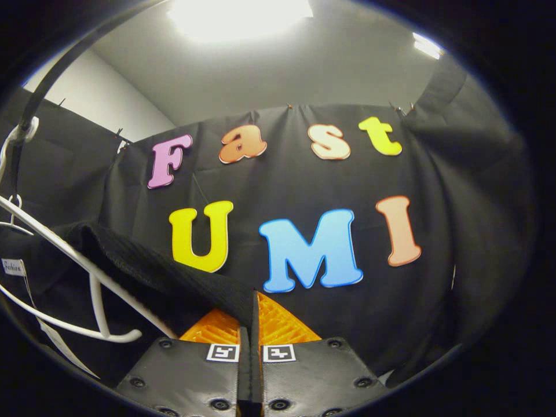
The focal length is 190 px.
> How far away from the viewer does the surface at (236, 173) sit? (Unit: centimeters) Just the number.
71.0
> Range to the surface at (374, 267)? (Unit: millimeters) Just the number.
490
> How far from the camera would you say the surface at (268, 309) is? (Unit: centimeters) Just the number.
10.1
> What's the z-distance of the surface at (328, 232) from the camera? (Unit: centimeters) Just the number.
56.1
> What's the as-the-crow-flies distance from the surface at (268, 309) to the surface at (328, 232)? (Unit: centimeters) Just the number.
48.8
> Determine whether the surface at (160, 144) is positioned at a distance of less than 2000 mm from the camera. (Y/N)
Y
